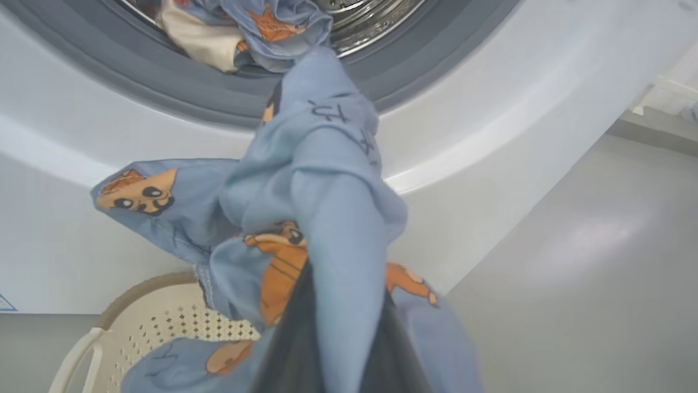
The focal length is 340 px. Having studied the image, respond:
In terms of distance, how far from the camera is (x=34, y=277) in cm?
30.8

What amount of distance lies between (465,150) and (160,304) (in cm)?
32.0

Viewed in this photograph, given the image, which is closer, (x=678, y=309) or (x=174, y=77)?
(x=174, y=77)

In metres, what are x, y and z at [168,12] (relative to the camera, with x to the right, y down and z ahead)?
(-0.129, -0.133, 0.241)

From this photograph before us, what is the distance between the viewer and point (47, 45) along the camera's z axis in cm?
18.9

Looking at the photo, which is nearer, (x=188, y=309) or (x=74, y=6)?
(x=74, y=6)

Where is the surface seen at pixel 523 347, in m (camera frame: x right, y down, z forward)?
(0.290, 0.249, 0.534)

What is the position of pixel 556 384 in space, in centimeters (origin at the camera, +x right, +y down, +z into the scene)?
(32.8, 29.7, 50.2)

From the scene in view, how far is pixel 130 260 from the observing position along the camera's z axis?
309 millimetres

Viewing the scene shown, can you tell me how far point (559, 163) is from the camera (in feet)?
0.98

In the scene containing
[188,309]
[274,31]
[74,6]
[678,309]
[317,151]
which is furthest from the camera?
[678,309]

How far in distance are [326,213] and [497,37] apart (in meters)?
0.22

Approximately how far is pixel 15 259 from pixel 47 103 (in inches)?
6.82

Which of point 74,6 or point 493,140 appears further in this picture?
point 493,140

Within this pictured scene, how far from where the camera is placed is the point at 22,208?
245mm

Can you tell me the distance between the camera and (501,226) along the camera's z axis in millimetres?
363

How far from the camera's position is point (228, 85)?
0.23 metres

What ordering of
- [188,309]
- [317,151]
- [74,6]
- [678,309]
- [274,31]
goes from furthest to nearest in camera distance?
1. [678,309]
2. [188,309]
3. [274,31]
4. [74,6]
5. [317,151]

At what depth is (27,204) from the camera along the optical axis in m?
0.24

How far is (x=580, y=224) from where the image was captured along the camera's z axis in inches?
33.28

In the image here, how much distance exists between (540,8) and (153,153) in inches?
11.31

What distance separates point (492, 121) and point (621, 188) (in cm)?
109.6

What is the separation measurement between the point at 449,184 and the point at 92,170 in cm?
28.3
